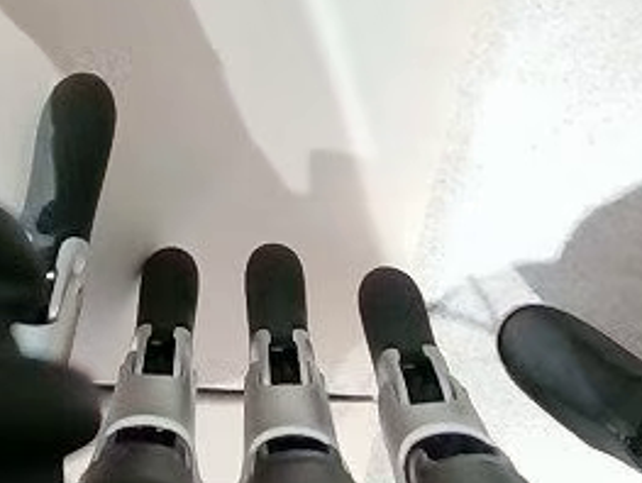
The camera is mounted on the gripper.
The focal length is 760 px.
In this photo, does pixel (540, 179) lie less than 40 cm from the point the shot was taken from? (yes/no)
no

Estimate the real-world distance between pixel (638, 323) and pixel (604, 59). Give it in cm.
19

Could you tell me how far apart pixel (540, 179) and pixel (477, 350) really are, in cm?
13

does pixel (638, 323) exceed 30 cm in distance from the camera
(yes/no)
yes

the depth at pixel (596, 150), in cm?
59

